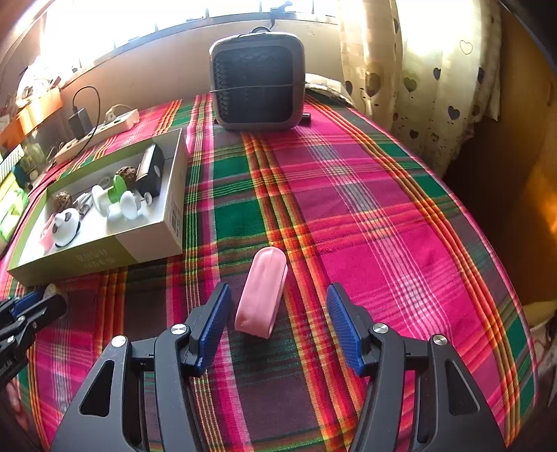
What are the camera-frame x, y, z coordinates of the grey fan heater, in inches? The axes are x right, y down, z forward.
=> (-0.8, -6.8, 7.9)
